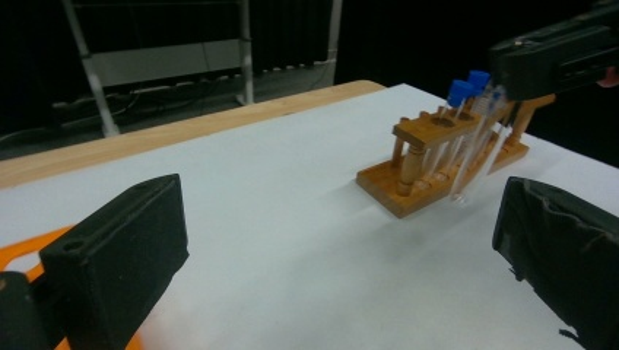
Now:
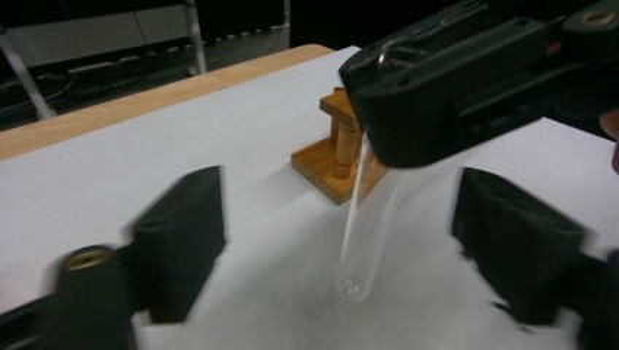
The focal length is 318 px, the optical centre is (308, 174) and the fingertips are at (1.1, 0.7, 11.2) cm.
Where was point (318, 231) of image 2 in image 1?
[380, 240]
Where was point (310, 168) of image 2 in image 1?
[375, 184]
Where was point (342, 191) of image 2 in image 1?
[404, 206]
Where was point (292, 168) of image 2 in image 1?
[357, 184]
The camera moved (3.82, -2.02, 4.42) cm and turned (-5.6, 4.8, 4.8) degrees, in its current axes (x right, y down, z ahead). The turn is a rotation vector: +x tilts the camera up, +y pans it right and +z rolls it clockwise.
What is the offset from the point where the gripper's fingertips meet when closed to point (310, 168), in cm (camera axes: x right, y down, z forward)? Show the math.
In image 1: (375, 184)
Lens distortion: small
With the camera's turn undone = (375, 184) rotated by (5.6, -4.8, -4.8) degrees = (347, 149)
Disparity in x = 347 - 310 = 37 px
Pixels from centre = 347 - 308 = 39 px
Depth = (focal length * move right - pixels from centre * move ahead) / disparity = (318 * 3.82 - 39 * 4.42) / 37 = (1214.76 - 172.38) / 37 = 1042.38 / 37 = 28.2 cm
Right of the camera = (x - centre x) * depth / focal length = (310 - 308) * 28.2 / 318 = 0.2 cm
Down from the camera = (y - centre y) * depth / focal length = (168 - 174) * 28.2 / 318 = -0.5 cm
Offset = (right, down, depth) - fingertips = (0.2, -0.5, 28.2) - (1.1, 0.7, 11.2) = (-0.9, -1.2, 17.0) cm
Is that point where the fingertips would close? no
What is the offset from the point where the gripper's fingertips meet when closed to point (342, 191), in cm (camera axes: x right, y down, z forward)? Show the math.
In image 1: (404, 206)
Lens distortion: small
With the camera's turn undone = (404, 206) rotated by (5.6, -4.8, -4.8) degrees = (376, 168)
Disparity in x = 376 - 342 = 34 px
Pixels from centre = 376 - 308 = 68 px
Depth = (focal length * move right - pixels from centre * move ahead) / disparity = (318 * 3.82 - 68 * 4.42) / 34 = (1214.76 - 300.56) / 34 = 914.2 / 34 = 26.9 cm
Right of the camera = (x - centre x) * depth / focal length = (342 - 308) * 26.9 / 318 = 2.9 cm
Down from the camera = (y - centre y) * depth / focal length = (191 - 174) * 26.9 / 318 = 1.4 cm
Offset = (right, down, depth) - fingertips = (2.9, 1.4, 26.9) - (1.1, 0.7, 11.2) = (1.8, 0.7, 15.7) cm
Is that point where the fingertips would close? no
